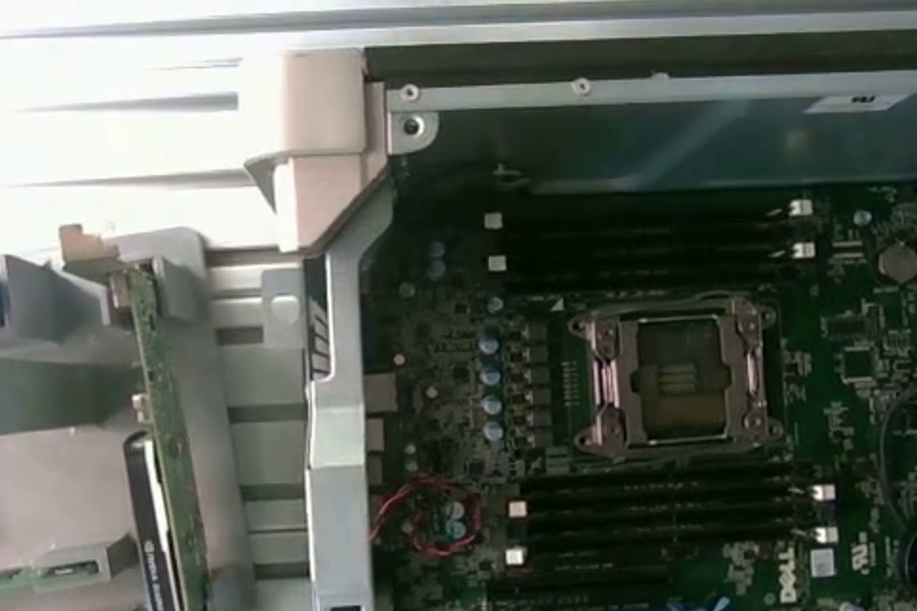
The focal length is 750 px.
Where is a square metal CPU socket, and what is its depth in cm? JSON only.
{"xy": [680, 379], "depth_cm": 36.1}
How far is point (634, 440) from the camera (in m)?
0.356
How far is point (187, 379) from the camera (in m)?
0.372
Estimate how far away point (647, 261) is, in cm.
36.3
